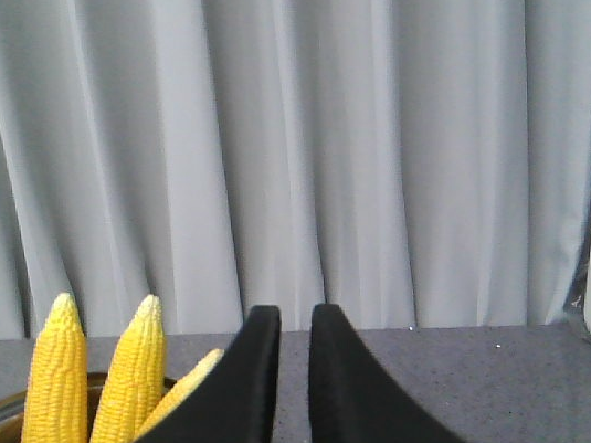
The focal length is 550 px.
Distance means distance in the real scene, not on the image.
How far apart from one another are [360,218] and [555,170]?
26.1cm

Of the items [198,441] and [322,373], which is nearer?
[198,441]

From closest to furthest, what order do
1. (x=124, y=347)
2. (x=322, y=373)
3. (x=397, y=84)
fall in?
(x=322, y=373)
(x=124, y=347)
(x=397, y=84)

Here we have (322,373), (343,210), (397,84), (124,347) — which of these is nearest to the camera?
(322,373)

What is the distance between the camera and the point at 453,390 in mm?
665

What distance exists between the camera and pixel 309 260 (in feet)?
2.580

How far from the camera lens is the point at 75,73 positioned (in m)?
0.743

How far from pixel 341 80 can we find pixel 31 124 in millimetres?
432

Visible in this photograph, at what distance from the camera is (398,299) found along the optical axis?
802 millimetres

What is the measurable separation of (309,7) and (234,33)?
0.104 m

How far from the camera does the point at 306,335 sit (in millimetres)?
758

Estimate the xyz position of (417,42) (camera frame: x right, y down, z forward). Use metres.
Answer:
(0.155, -0.229, 0.700)

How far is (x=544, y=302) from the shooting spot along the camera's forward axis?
2.572 feet

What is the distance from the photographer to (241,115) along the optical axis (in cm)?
75.0

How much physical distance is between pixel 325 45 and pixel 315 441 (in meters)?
0.675

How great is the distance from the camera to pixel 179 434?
0.070m

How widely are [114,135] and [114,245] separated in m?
0.159

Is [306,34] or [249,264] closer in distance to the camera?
[306,34]

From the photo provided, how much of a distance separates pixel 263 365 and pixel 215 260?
71.6 cm

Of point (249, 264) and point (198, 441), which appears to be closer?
point (198, 441)

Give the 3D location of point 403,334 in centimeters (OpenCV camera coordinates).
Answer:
(15.6, 16.2, 79.7)

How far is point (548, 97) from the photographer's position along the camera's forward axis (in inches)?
27.65

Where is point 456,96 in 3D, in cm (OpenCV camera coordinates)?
(21.1, -16.3, 71.7)
